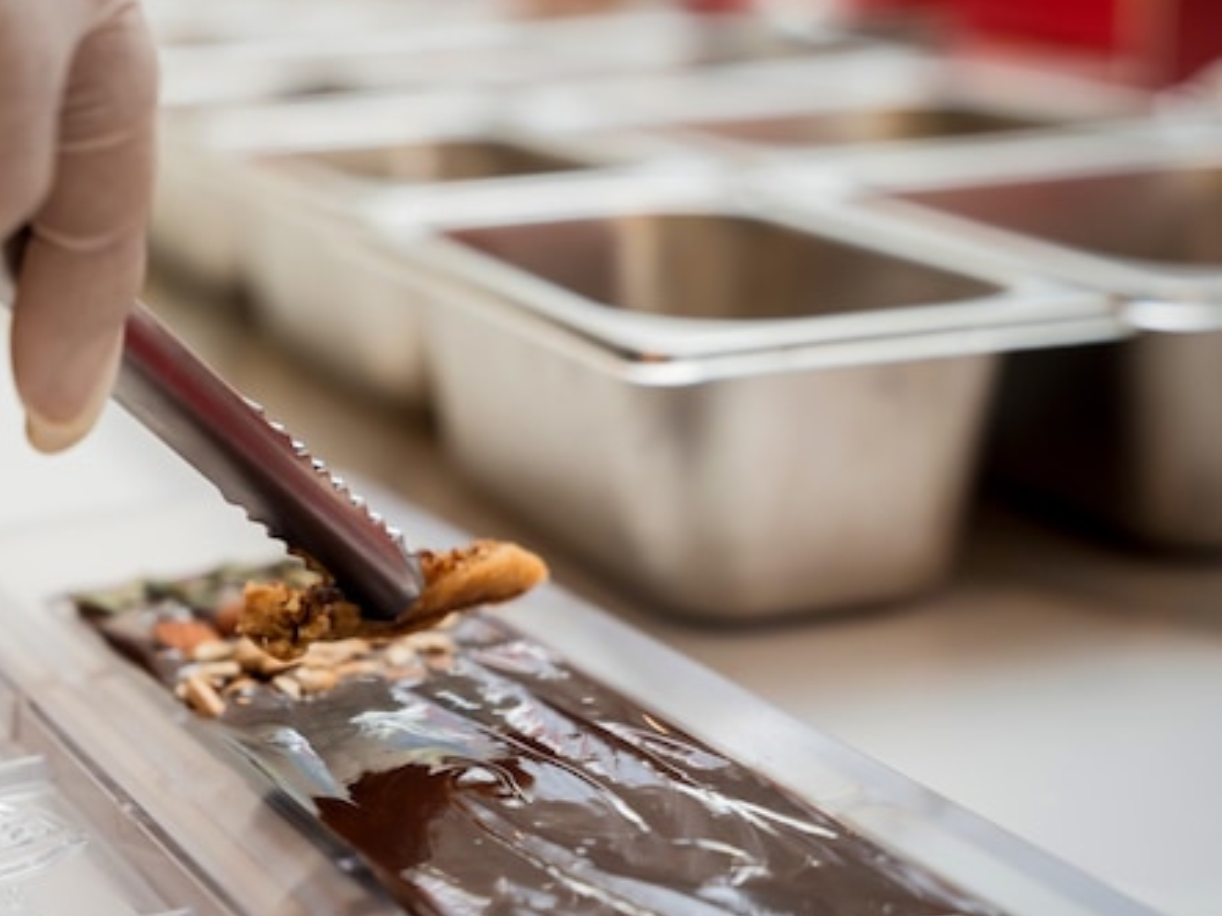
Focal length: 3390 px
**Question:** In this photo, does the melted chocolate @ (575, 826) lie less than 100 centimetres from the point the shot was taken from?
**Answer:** yes

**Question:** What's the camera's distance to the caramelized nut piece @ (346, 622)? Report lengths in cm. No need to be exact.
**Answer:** 51 centimetres

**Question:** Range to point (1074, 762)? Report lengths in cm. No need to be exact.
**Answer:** 52 centimetres

